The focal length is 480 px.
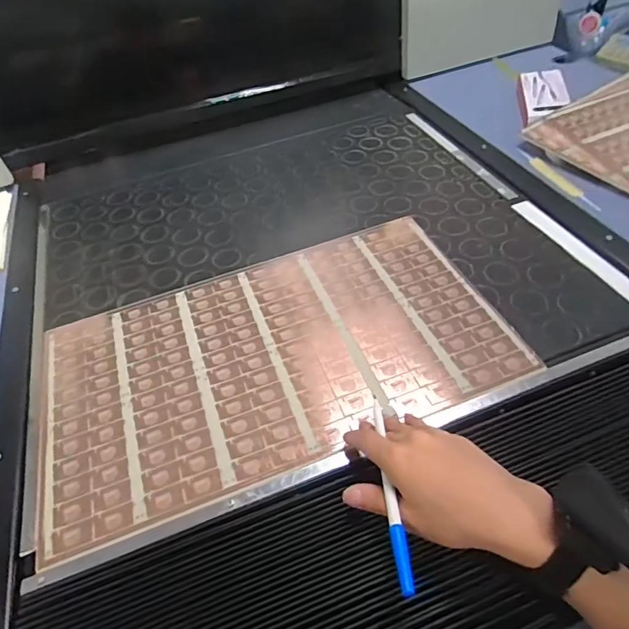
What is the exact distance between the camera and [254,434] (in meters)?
0.488

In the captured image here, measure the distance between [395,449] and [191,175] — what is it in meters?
0.649

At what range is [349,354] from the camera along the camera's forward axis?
542mm

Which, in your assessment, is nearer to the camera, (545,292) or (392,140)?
(545,292)

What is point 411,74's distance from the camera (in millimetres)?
1119

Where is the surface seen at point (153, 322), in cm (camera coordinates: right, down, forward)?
(-20.4, 1.0, 61.1)

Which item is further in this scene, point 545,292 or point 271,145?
point 271,145

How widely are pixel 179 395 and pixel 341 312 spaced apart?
0.691 feet

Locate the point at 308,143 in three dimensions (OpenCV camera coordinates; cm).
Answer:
(-1.2, -31.4, 88.7)

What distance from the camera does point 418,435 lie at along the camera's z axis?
38.6 cm

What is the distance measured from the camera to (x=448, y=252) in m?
0.644

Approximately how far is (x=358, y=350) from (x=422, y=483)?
0.205 metres

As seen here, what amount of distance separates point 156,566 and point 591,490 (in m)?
0.346

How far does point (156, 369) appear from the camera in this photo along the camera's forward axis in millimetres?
556

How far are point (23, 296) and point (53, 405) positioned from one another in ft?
0.710

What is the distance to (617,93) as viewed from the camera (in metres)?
0.781

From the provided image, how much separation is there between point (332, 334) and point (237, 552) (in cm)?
24.9

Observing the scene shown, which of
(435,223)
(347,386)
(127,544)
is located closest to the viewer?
(127,544)

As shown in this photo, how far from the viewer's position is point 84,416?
1.713 feet

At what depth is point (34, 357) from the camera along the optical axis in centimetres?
58.9

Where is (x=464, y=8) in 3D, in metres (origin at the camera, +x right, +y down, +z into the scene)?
(0.321, -0.654, 1.032)

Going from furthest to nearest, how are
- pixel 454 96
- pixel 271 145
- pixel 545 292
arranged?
pixel 454 96 → pixel 271 145 → pixel 545 292

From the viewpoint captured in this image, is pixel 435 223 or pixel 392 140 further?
pixel 392 140
